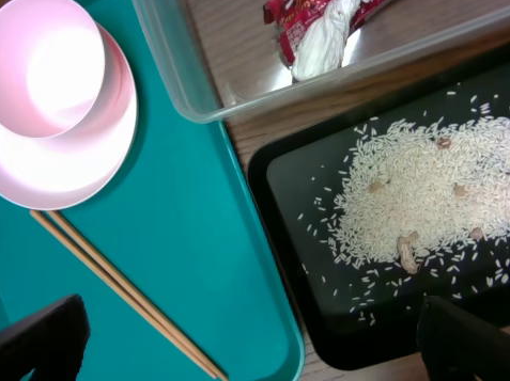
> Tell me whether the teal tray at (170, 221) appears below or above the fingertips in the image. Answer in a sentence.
The teal tray at (170, 221) appears above the fingertips in the image.
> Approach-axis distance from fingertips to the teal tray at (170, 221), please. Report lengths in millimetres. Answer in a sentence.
Ignoring sideways offset, the teal tray at (170, 221) is ahead of the fingertips along the gripper's pointing direction by 209mm.
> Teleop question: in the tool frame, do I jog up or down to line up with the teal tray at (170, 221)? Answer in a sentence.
In the gripper frame, the vertical direction toward the teal tray at (170, 221) is down.
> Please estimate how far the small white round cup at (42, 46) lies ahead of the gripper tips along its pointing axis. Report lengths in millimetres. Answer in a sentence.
Along the tool axis, the small white round cup at (42, 46) sits beyond the tool tip by 281mm.
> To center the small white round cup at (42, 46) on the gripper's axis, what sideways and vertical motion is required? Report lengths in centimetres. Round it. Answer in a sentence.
In the tool frame, pointing the fingers straight at the small white round cup at (42, 46) calls for a shift of 20cm to the left and 6cm up.
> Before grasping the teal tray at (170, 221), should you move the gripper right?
no
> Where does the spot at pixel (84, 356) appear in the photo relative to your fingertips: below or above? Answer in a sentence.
In the photo, the spot at pixel (84, 356) is below the fingertips.
